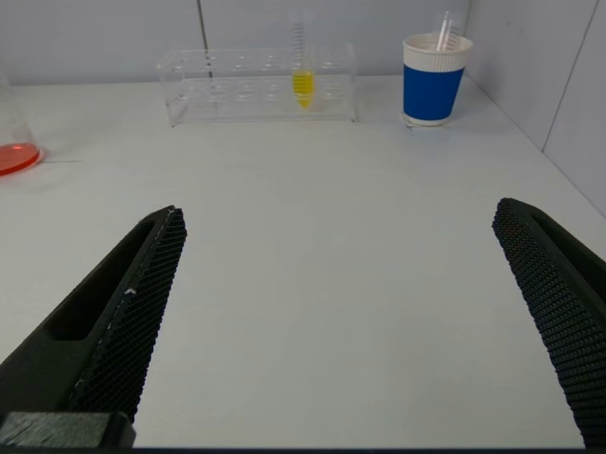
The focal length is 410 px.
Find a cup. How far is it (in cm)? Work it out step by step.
Position in the image: (432, 67)
Endpoints: (438, 50), (438, 125)
Size in pixels = 125 − 50 = 75 px
Real size ≈ 8.7 cm
Distance from the camera = focal length × real size ÷ size in pixels = 410 × 8.7 ÷ 75 = 47.6 cm
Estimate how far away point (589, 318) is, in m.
0.079
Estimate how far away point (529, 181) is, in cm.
39.7
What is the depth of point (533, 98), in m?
0.454
